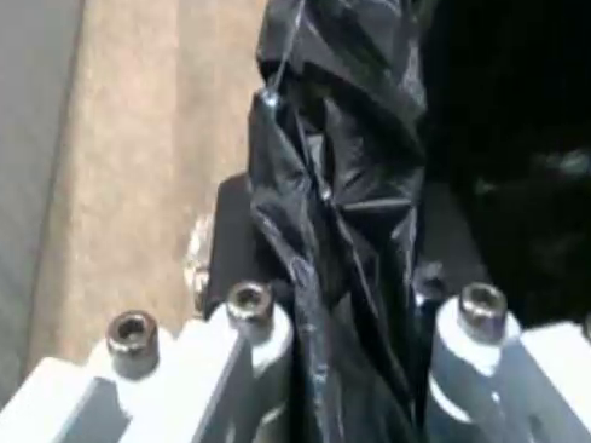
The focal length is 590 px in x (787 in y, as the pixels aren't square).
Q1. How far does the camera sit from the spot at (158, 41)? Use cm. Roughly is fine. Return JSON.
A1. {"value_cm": 67}

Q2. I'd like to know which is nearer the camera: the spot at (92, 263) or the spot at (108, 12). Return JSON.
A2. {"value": "spot at (92, 263)"}

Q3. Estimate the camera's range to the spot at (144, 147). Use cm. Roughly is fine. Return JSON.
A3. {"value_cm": 61}

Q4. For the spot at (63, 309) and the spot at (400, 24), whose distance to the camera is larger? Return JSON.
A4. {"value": "spot at (63, 309)"}

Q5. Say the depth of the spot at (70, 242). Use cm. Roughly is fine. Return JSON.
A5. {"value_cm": 59}

